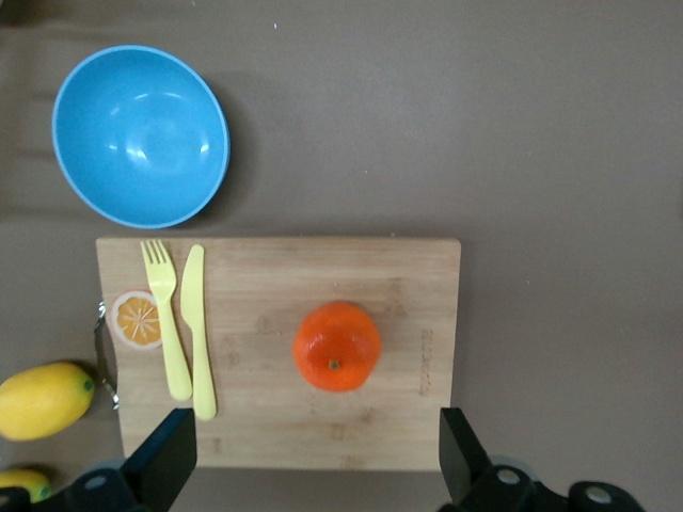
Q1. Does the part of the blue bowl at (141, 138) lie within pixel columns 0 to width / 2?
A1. Yes

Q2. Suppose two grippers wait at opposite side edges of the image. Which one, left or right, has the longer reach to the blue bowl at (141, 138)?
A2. Right

